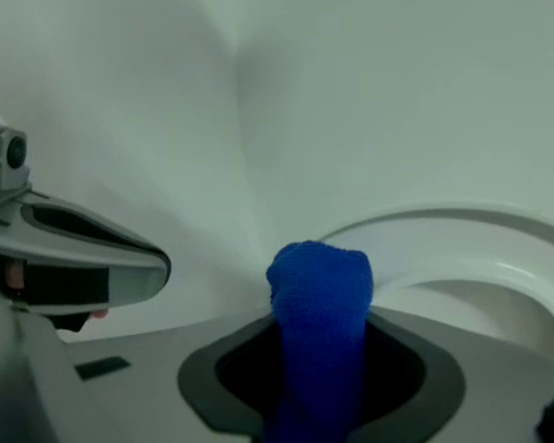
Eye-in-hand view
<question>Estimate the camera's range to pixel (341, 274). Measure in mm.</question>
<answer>77 mm</answer>
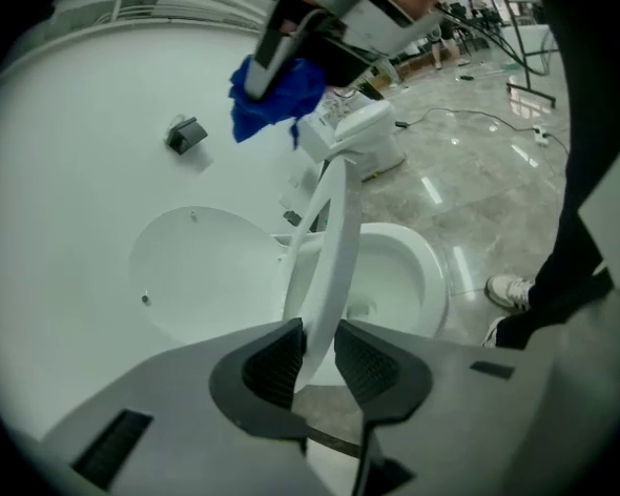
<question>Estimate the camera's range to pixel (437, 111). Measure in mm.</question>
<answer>1056 mm</answer>
